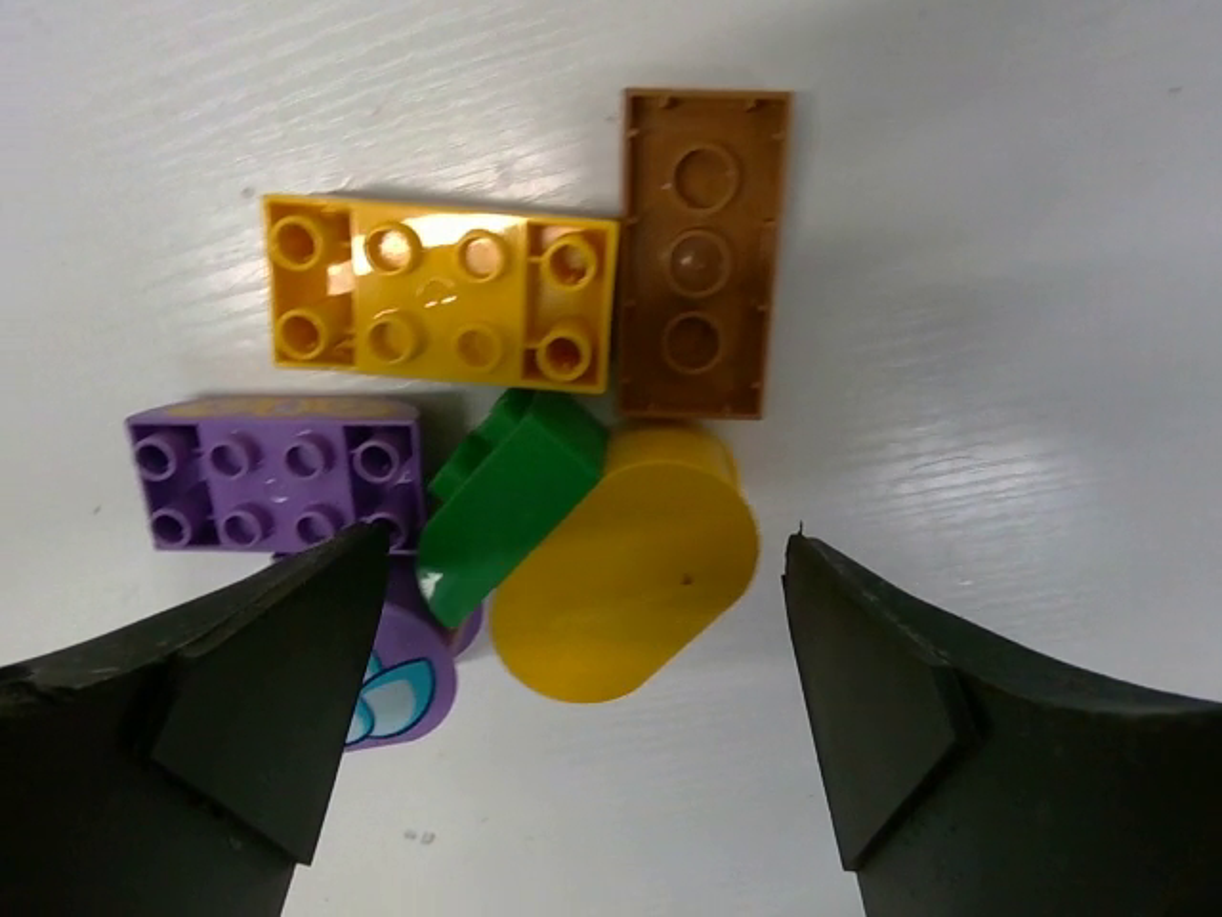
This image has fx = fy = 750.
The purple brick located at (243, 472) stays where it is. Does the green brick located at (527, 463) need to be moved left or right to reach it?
left
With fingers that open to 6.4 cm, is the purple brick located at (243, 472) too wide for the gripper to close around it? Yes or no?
No.
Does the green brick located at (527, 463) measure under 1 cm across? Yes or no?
No.
